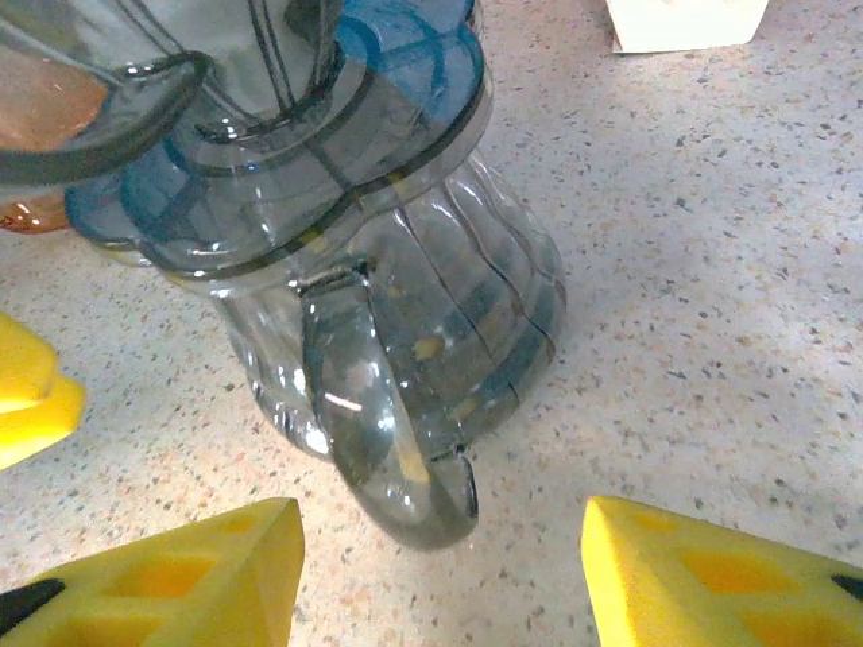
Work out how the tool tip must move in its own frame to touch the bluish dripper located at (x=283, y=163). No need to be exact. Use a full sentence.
Relative to the jaws and in their own frame, the bluish dripper located at (x=283, y=163) is 3 centimetres left, 6 centimetres up and 3 centimetres forward.
